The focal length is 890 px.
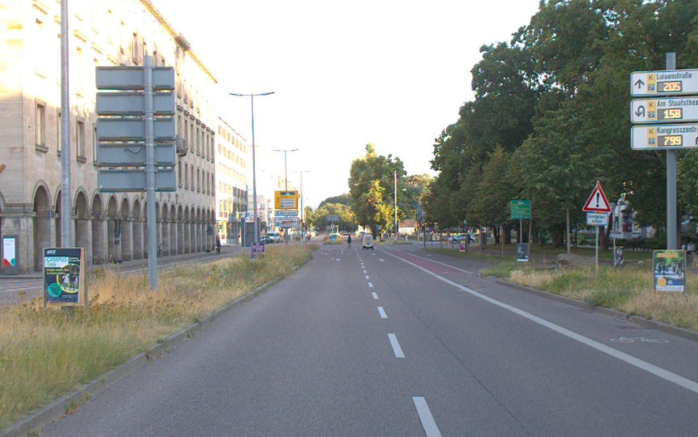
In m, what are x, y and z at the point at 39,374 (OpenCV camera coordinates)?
(-2.77, 1.33, 7.95)

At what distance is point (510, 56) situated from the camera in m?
73.8

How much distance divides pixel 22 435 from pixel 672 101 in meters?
16.8

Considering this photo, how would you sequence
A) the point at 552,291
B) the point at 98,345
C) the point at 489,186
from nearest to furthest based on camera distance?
the point at 98,345 < the point at 552,291 < the point at 489,186

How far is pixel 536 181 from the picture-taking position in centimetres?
4307

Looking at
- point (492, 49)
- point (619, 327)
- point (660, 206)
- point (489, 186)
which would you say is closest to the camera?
point (619, 327)

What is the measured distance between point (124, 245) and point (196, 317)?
53.9 meters

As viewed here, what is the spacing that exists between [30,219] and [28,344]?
38.5 metres

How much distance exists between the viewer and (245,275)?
2717 cm

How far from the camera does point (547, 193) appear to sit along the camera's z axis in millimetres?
43119

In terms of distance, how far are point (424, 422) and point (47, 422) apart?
312 cm

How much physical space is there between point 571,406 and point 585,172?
1395 inches

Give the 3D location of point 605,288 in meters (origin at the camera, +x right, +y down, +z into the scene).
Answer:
(6.06, 1.58, 21.19)

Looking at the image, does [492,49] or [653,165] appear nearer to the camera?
[653,165]

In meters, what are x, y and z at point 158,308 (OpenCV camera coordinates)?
(-3.73, 1.67, 17.48)

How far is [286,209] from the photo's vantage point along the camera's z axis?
76.2 metres

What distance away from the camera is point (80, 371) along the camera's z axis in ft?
28.0

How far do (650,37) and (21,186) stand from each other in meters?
32.2

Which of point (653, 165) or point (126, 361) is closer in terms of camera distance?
point (126, 361)

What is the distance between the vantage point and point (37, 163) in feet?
154

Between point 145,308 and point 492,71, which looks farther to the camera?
point 492,71

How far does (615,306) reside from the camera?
19.5 meters

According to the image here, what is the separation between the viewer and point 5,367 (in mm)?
8059
